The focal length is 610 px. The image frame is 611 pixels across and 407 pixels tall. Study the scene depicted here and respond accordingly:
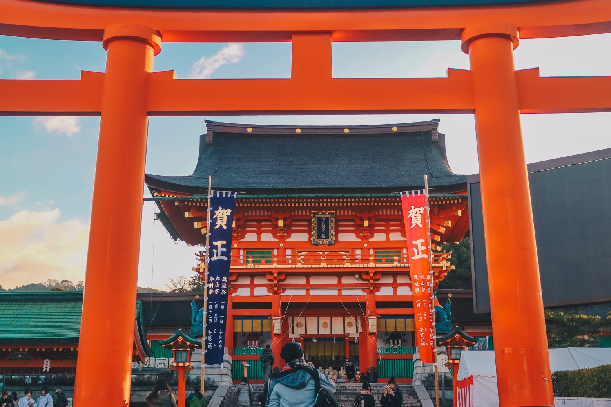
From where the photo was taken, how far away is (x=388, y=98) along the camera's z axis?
817 cm

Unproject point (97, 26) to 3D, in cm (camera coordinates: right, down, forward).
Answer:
(-281, -240, 844)

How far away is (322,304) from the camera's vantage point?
24200mm

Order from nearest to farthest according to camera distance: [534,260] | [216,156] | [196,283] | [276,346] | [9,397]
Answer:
[534,260], [9,397], [276,346], [216,156], [196,283]

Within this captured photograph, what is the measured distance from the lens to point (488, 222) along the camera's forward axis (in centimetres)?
762

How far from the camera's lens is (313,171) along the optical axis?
1047 inches

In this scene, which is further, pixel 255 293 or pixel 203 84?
pixel 255 293

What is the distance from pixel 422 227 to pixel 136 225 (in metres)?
10.5

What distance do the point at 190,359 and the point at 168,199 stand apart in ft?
23.7

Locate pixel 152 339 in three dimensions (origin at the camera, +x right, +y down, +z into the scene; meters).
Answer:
(-6.38, 5.71, 25.81)

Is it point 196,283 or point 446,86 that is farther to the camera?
point 196,283

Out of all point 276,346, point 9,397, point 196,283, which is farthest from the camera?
point 196,283

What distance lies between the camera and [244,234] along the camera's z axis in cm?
2379

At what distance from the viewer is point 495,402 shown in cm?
1419

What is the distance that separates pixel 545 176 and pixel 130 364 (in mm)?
12617

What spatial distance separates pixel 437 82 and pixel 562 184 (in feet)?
30.9

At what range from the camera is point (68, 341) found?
17476 millimetres

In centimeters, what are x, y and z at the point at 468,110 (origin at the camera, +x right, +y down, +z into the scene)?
(219, -125, 816)

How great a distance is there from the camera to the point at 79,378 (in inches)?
285

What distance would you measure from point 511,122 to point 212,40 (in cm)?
426

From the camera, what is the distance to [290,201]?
74.4ft

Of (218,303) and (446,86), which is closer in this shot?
(446,86)

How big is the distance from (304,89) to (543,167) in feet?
34.0
